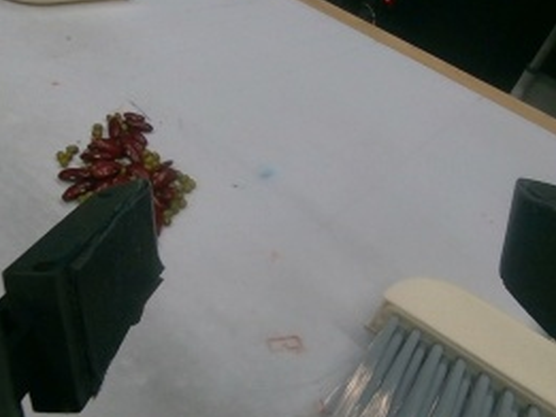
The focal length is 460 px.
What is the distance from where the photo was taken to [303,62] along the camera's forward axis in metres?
0.385

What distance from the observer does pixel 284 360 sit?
0.180 metres

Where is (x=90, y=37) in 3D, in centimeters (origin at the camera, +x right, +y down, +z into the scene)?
(-13.4, -12.3, 33.0)

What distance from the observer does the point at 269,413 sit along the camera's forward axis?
0.536 feet

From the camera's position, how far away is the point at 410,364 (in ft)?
0.578

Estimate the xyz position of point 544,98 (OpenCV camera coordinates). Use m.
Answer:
(0.901, -0.371, 1.516)

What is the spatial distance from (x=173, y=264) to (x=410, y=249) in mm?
122

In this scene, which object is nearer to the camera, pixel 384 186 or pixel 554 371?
pixel 554 371

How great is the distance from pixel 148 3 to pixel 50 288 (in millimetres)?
394

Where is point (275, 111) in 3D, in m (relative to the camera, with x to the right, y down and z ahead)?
(-0.001, -0.067, 0.316)

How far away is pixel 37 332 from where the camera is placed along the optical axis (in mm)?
66

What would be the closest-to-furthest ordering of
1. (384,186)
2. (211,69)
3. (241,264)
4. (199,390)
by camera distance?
1. (199,390)
2. (241,264)
3. (384,186)
4. (211,69)

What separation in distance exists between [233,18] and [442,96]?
203mm

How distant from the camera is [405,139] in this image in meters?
0.331

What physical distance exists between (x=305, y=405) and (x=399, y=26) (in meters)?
1.950

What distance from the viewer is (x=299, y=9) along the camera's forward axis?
481mm

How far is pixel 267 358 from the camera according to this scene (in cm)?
17.9

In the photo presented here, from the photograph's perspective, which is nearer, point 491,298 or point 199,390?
point 199,390

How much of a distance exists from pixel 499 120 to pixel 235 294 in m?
0.314

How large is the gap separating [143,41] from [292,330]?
0.256m

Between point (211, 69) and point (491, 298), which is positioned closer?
point (491, 298)

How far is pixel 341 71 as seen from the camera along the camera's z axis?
392 millimetres

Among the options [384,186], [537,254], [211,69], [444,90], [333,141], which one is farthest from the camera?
[444,90]
